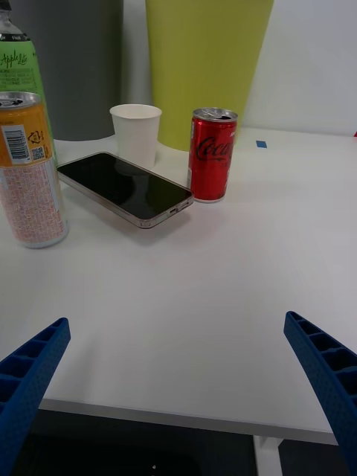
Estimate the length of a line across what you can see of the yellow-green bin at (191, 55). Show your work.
True size ≈ 16.5 cm
Edge pixels: (151, 75), (253, 75)
Size in the image = 253 − 151 = 102 px
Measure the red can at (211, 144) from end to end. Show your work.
True size ≈ 11.1 cm
Edge pixels: (204, 201), (216, 108)
Size in the image = √((216 − 204)² + (201 − 108)²) = 94 px
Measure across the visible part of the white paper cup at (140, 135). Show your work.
True size ≈ 5.9 cm
Edge pixels: (114, 132), (156, 138)
Size in the image = √((156 − 114)² + (138 − 132)²) = 42 px
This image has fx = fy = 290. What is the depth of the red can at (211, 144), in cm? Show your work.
Depth = focal length × true size ÷ size in the image = 290 × 11.1 ÷ 94 = 34.2 cm
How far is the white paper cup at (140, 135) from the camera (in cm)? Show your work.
Depth = focal length × true size ÷ size in the image = 290 × 5.9 ÷ 42 = 40.7 cm
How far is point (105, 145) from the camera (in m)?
0.521
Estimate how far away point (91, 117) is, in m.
0.514
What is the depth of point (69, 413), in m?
0.186
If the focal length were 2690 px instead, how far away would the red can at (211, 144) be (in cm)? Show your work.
Depth = focal length × true size ÷ size in the image = 2690 × 11.1 ÷ 94 = 317.6 cm
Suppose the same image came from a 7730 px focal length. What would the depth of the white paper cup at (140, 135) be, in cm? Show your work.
Depth = focal length × true size ÷ size in the image = 7730 × 5.9 ÷ 42 = 1085.9 cm
